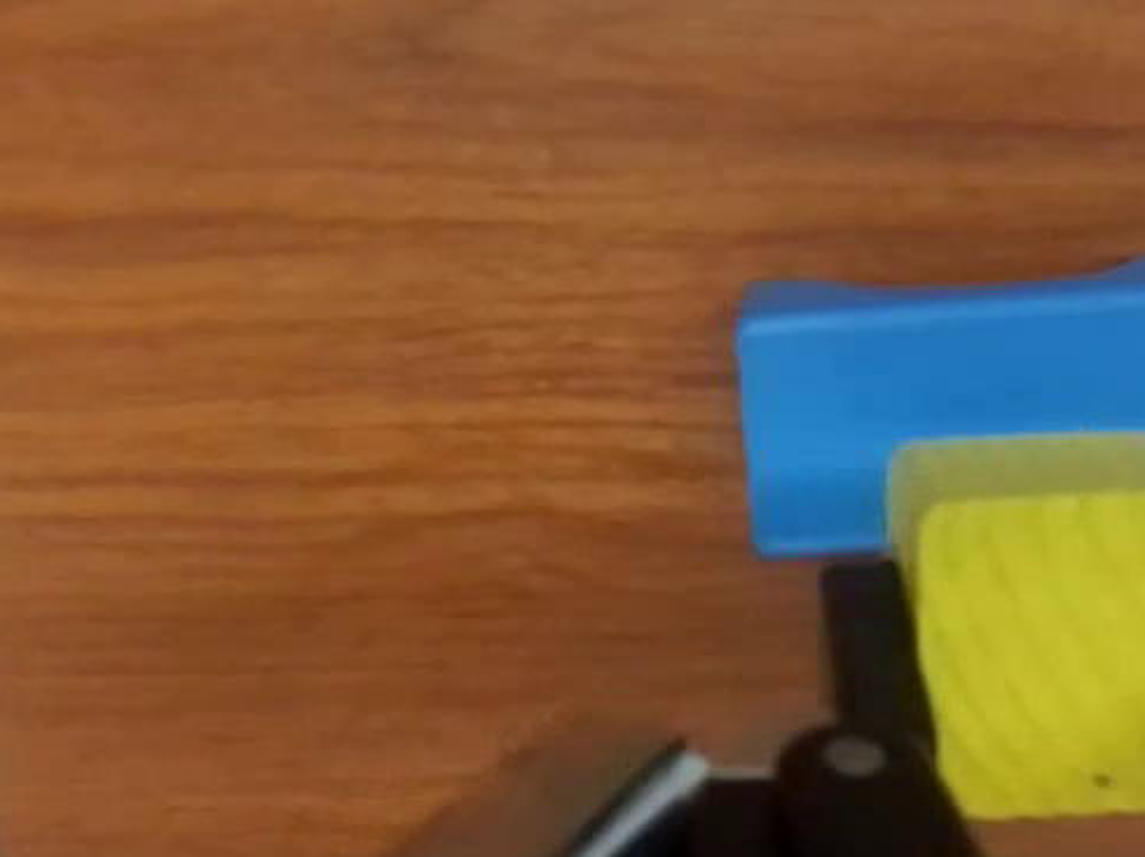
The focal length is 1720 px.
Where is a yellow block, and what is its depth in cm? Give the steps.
Pixel: (1075, 537)
Edge pixels: (1070, 437), (1084, 813)
Apparent size = sqrt((1084 - 1070)^2 + (813 - 437)^2) = 376 px
Real size: about 3.6 cm
Distance from the camera = focal length * real size / apparent size = 1720 * 3.6 / 376 = 16.5 cm
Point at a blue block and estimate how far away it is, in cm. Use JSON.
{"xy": [1087, 354], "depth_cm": 19.6}
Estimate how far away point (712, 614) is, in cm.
23.9
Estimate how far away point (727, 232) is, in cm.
22.5
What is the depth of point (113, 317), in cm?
23.1
